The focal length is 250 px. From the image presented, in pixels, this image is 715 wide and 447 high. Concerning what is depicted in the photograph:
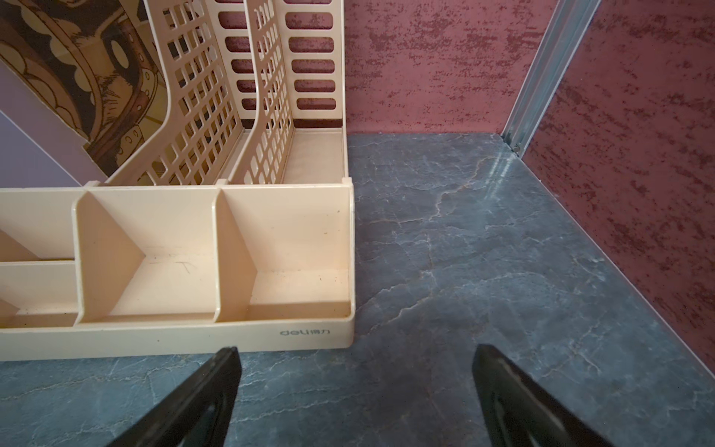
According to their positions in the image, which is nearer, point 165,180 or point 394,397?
point 394,397

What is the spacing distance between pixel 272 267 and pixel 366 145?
0.25m

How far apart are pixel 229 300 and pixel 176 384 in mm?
66

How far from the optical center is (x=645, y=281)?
271 millimetres

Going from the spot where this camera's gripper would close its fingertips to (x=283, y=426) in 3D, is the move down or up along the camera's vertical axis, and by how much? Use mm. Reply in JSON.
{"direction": "down", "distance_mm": 69}

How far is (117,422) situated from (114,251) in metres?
0.10

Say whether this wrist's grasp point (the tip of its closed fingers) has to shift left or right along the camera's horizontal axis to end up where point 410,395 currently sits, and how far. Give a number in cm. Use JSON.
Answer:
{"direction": "right", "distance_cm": 3.7}

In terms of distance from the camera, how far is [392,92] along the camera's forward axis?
0.41 m

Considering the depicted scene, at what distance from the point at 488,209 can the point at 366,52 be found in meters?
0.27

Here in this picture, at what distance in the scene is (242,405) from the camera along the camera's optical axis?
0.535 ft

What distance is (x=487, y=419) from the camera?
8.6cm

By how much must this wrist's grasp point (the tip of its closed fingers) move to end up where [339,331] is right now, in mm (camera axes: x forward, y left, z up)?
(69, 10, -17)

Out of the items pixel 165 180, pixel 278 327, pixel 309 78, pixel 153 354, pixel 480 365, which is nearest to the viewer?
pixel 480 365

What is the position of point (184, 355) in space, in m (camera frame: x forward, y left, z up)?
(0.183, 0.123, -0.092)

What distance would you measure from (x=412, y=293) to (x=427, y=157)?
0.22 m

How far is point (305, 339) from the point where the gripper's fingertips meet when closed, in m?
0.09

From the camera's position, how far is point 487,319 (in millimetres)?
203

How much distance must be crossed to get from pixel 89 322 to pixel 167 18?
0.877 ft

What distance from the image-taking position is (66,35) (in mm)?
171

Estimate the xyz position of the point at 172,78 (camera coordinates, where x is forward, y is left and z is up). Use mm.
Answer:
(238, 171, 125)

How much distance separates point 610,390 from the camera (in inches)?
6.68

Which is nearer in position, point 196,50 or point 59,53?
point 59,53

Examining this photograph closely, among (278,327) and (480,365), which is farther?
(278,327)

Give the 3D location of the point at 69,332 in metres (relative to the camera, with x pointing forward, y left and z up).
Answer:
(0.148, 0.169, -0.062)

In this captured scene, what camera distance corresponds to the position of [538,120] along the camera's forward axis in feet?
1.34

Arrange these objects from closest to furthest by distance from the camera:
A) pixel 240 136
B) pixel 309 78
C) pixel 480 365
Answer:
pixel 480 365
pixel 309 78
pixel 240 136

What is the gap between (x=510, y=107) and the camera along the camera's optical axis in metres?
0.43
